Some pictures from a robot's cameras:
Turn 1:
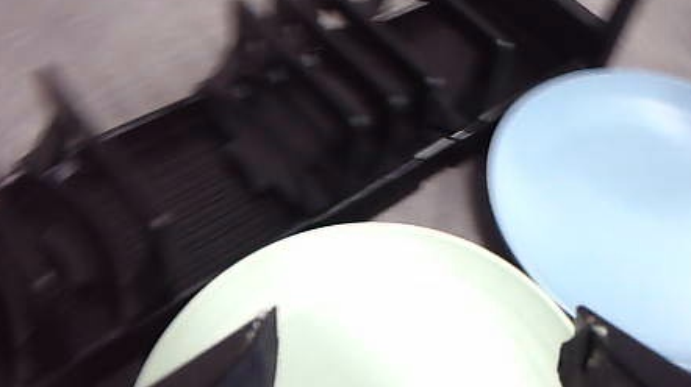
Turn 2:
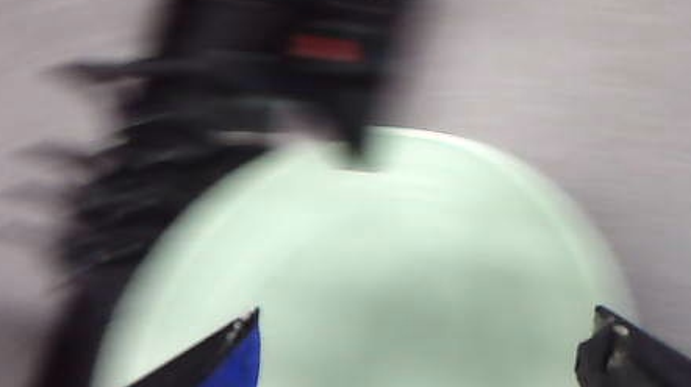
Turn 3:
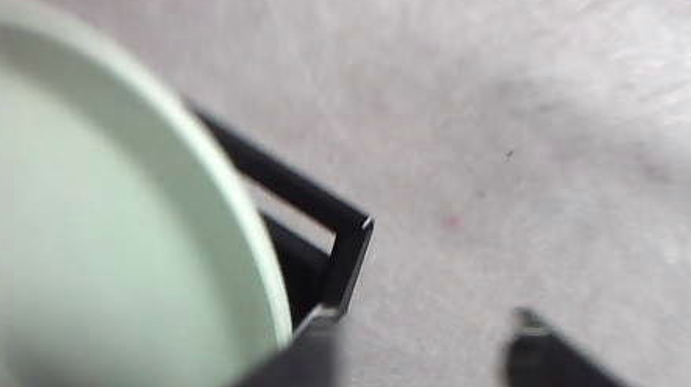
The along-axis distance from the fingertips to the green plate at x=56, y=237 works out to 0.136 metres.
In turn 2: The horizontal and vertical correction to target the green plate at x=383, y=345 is 0.020 metres left and 0.111 metres down.
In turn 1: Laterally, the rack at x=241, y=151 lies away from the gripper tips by 0.098 metres left.
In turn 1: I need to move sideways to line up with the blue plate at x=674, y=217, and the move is 0.145 metres right.
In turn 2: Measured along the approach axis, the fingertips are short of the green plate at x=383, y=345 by 0.167 metres.
